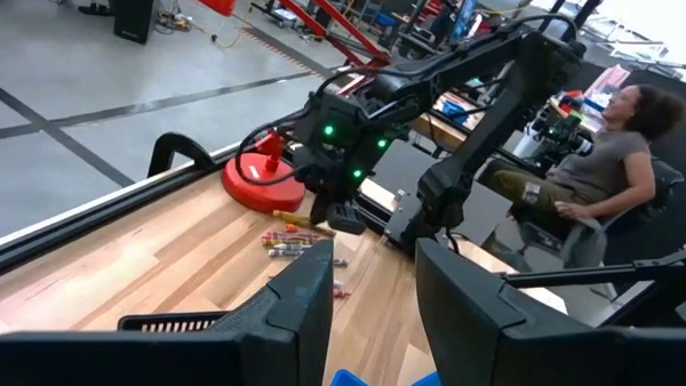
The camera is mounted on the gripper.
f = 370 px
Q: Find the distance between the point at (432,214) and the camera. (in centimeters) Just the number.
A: 66.3
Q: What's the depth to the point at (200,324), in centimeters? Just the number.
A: 36.3
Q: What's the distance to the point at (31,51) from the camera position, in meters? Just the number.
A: 2.411
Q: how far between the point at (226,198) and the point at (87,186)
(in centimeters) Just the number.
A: 146.0
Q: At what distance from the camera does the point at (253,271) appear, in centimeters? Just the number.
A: 50.3
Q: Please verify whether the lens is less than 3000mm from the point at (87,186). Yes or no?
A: Yes
